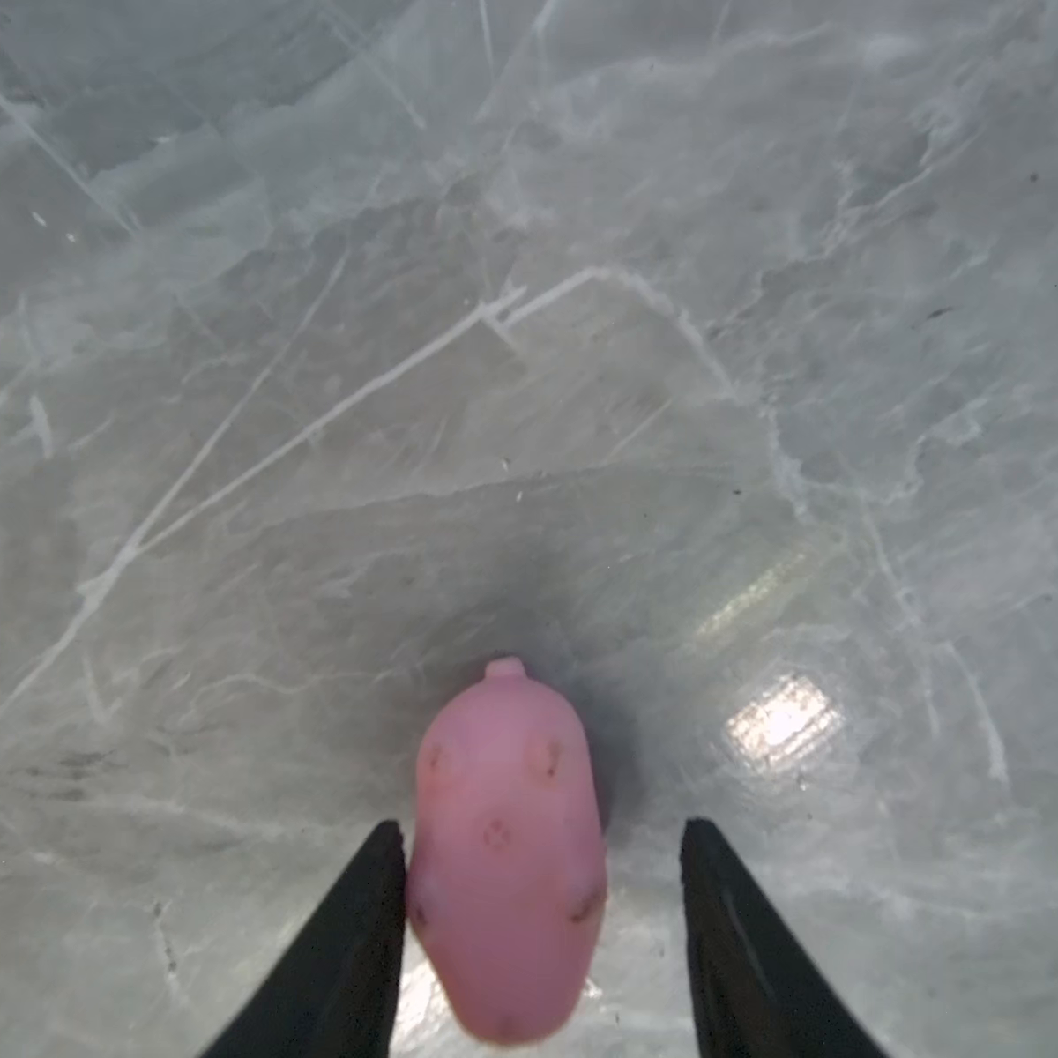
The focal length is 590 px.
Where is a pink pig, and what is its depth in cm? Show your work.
Pixel: (509, 846)
Endpoints: (413, 851), (605, 851)
Span in pixels = 605 − 413 = 192 px
Physical span ≈ 2.9 cm
Depth = focal length × physical span ÷ span in pixels = 590 × 2.9 ÷ 192 = 8.9 cm
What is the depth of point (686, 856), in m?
0.094
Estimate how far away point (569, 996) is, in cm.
8.8
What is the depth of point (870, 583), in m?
0.113
